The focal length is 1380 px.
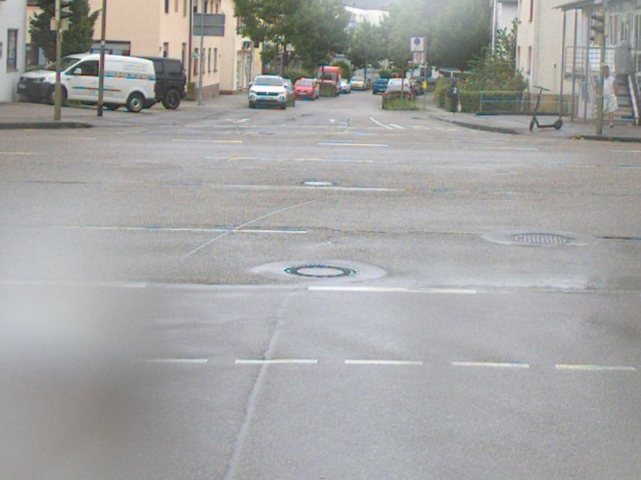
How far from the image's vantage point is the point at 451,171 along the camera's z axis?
2279 cm

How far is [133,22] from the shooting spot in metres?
65.7

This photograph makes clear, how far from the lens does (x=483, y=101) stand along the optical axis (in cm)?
7479

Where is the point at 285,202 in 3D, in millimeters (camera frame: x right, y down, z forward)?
(-467, -478, 18485)

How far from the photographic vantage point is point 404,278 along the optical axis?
42.0ft

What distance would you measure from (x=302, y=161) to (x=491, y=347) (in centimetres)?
1482

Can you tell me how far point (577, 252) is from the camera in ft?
47.3

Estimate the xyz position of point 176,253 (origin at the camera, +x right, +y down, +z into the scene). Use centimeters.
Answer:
(-149, 13, 1442)

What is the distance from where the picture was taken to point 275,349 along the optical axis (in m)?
9.56

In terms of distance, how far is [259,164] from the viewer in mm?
23653

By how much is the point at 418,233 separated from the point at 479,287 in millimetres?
3413

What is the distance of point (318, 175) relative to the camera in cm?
2211

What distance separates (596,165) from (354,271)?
11.7m

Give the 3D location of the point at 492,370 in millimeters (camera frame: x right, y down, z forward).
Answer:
(1084, 787, 8763)

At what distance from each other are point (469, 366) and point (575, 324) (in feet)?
6.42

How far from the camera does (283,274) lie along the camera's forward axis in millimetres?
13014

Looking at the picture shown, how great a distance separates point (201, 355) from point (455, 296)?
131 inches
